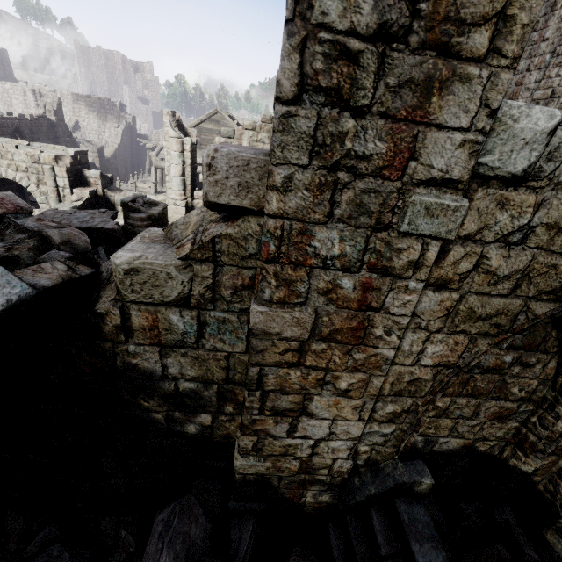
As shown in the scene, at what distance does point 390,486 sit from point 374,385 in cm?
194

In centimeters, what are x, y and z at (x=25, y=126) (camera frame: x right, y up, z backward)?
(-1658, 1002, -1827)

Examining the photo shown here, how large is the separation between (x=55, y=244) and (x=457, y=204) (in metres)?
3.60

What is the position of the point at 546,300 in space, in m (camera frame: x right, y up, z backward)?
(2.55, -0.19, -2.70)

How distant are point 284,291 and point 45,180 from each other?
17.6 metres

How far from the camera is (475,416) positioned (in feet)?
12.8

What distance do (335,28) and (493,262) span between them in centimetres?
222

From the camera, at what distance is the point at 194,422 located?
3.32m

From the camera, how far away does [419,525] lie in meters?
3.30

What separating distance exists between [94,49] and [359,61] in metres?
108

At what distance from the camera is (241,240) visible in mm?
2291

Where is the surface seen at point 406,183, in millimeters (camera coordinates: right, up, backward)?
(802, 622, -1802)

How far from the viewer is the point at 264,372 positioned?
2.52m

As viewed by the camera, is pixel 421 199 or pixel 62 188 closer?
pixel 421 199

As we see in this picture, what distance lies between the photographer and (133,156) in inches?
1400

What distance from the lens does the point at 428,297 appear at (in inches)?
104

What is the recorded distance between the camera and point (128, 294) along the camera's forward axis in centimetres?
245

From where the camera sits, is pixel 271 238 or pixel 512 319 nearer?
pixel 271 238

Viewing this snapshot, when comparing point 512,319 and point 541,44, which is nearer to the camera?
point 512,319

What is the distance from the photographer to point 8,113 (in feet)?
57.1

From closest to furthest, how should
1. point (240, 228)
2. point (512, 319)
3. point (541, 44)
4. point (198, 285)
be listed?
point (240, 228)
point (198, 285)
point (512, 319)
point (541, 44)

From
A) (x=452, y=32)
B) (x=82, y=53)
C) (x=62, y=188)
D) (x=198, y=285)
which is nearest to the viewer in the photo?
(x=452, y=32)

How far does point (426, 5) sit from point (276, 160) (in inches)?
40.7
